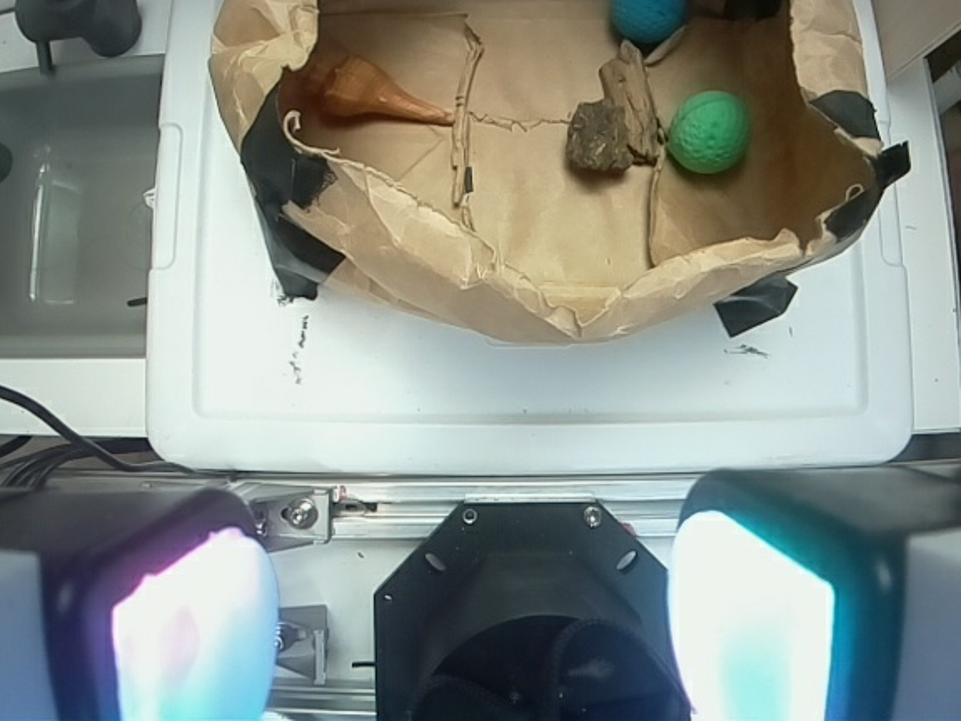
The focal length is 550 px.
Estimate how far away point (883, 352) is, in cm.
28.4
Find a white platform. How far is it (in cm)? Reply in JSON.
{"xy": [446, 386], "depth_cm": 29.0}
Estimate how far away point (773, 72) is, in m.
0.277
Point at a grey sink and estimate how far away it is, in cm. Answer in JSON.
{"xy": [47, 221], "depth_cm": 34.0}
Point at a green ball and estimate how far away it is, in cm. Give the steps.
Pixel: (709, 134)
Opposite edges: (708, 90), (708, 174)
Span in the image = 174 - 90 = 84 px
Physical span ≈ 4.0 cm
Distance = focal length · physical span / span in the image = 550 · 4.0 / 84 = 26.2 cm
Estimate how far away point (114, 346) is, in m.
0.311
